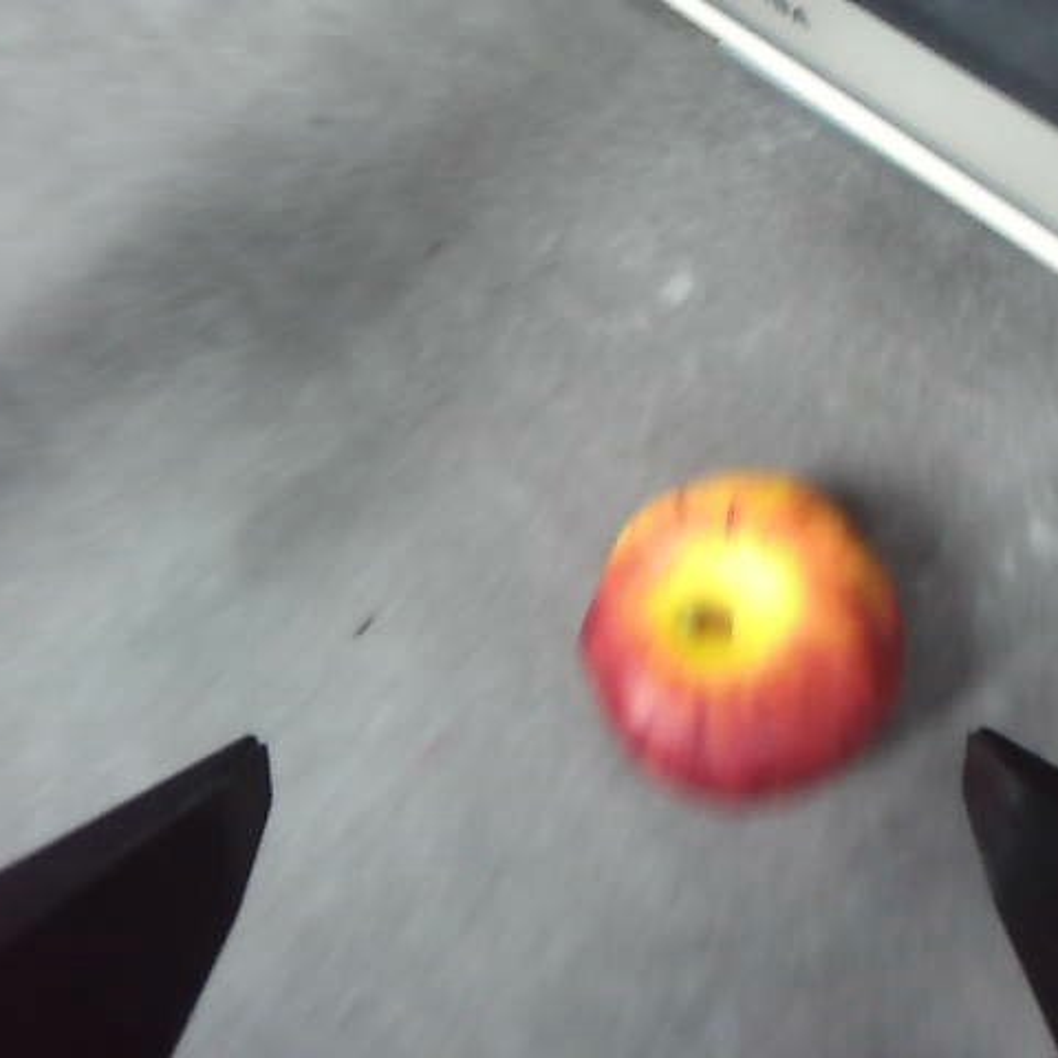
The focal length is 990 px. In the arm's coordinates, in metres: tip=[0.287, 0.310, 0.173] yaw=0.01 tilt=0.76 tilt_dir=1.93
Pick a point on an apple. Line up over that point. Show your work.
Apple: at (743, 627)
Where the gripper would land: (755, 808)
Gap right in the picture ≈ 0.001 m
Gap up in the picture ≈ 0.035 m
Picture right, in the arm's axes = (cos(yaw), sin(yaw)) = (cos(0.01), sin(0.01)) = (1.000, 0.010)
Picture up, in the arm's axes = (-sin(yaw), cos(yaw)) = (-0.010, 1.000)
Move = gap right * picture right + gap up * picture up = 0.001 * (1.000, 0.010) + 0.035 * (-0.010, 1.000) = (0.001, 0.035) m
Goal = tip + move = (0.287, 0.310) + (0.001, 0.035) = (0.288, 0.345) m
Distance to move = sqrt(0.001^2 + 0.035^2) = 0.035 m
Lined up to begin with (within 0.02 m)? 0.035 >= 0.02, so no
